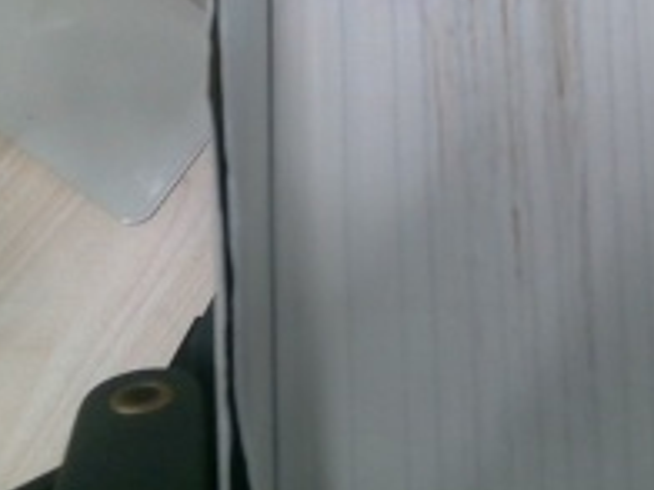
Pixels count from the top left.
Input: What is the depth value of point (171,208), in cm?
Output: From where the picture was taken, point (171,208) is about 28.3 centimetres away.
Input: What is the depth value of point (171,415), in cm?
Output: From where the picture was taken, point (171,415) is about 7.5 centimetres away.
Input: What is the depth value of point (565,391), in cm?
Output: From where the picture was taken, point (565,391) is about 6.3 centimetres away.
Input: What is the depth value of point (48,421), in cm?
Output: From where the picture was taken, point (48,421) is about 28.3 centimetres away.
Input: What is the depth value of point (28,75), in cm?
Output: From where the picture was taken, point (28,75) is about 28.6 centimetres away.
